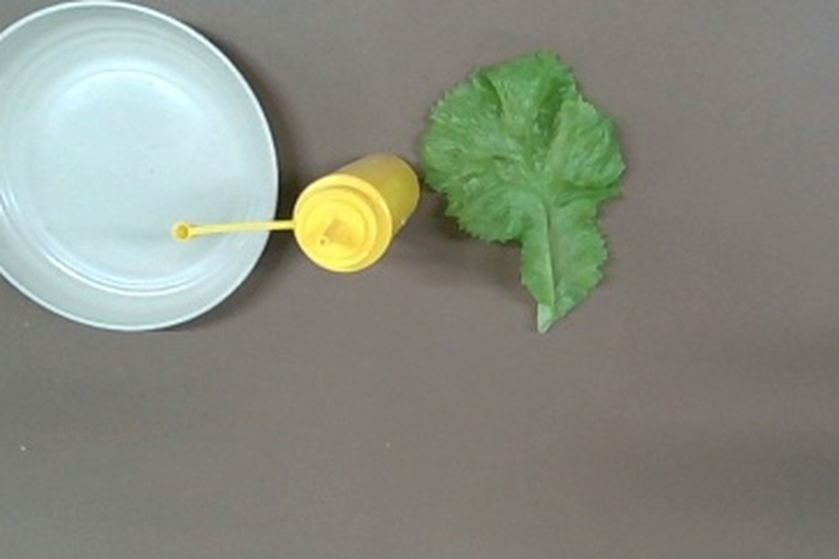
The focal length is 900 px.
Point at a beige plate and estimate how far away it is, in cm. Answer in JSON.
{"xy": [110, 156], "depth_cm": 55.6}
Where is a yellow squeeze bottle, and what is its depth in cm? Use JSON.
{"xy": [353, 214], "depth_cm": 41.9}
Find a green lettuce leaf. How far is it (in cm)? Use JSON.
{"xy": [524, 165], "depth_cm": 55.4}
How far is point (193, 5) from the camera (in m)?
0.542
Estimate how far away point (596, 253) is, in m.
0.570
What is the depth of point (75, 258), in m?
0.569
